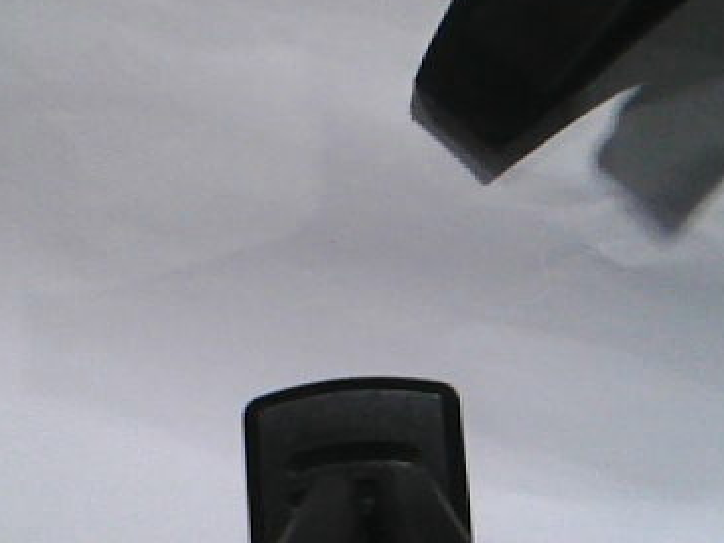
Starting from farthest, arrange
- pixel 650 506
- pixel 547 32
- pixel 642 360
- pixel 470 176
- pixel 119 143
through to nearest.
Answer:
1. pixel 119 143
2. pixel 470 176
3. pixel 642 360
4. pixel 650 506
5. pixel 547 32

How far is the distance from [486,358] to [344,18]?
0.463 ft

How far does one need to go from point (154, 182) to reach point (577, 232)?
129 millimetres

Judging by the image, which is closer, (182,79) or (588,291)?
(588,291)

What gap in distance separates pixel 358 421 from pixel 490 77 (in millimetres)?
92

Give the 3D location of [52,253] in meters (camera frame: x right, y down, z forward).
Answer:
(-0.093, -0.005, 0.290)

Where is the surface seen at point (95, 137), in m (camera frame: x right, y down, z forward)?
(-0.086, -0.043, 0.314)

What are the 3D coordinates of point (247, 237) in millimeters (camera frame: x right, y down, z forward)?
(-34, -10, 284)

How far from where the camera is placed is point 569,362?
24.8 centimetres

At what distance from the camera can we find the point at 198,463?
0.810 feet

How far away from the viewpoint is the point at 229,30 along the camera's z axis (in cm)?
33.6

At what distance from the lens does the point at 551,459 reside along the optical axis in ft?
0.769

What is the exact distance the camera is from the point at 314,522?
97mm

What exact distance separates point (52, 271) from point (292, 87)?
9.6 centimetres

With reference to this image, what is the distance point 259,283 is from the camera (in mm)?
275

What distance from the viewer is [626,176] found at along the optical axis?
0.912 ft

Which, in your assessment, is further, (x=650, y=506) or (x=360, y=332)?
(x=360, y=332)

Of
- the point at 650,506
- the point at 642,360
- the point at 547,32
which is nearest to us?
the point at 547,32

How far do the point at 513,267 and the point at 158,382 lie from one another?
10.2cm

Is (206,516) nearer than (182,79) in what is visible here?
Yes

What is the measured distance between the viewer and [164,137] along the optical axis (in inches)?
12.22

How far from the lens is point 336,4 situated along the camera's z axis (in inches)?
13.28

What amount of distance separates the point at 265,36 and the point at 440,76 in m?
0.136
